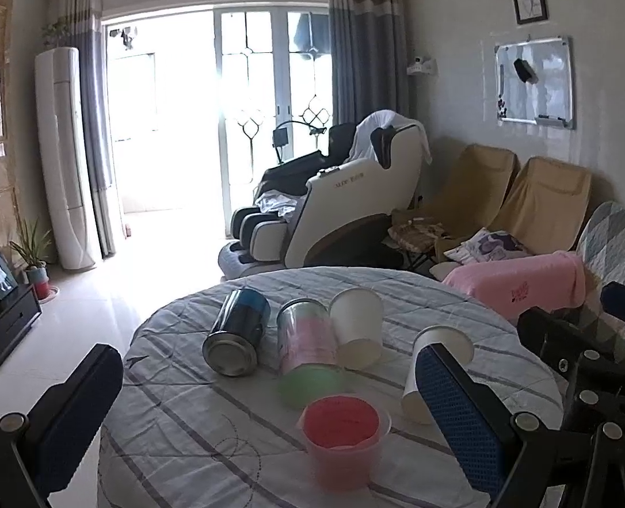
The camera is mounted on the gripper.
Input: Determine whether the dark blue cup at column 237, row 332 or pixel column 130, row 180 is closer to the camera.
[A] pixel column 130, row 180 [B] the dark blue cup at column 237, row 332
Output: B
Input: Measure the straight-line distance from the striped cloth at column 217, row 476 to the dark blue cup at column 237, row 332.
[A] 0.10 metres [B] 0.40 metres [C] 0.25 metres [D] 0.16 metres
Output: D
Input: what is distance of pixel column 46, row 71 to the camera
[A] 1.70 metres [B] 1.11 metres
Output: A
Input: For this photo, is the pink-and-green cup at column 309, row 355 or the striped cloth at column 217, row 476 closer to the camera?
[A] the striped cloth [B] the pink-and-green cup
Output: A
